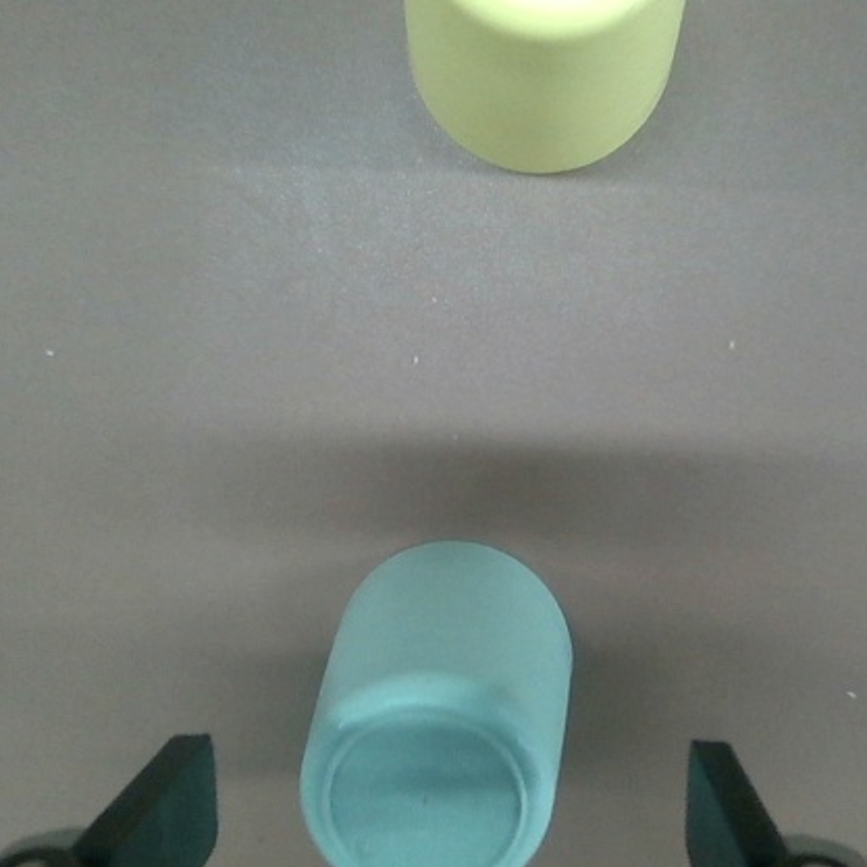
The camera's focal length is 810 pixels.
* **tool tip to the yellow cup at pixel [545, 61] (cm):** 14.5
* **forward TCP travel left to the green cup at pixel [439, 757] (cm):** 0.9
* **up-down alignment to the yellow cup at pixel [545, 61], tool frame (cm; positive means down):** -14.3
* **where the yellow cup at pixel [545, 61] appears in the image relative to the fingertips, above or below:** above
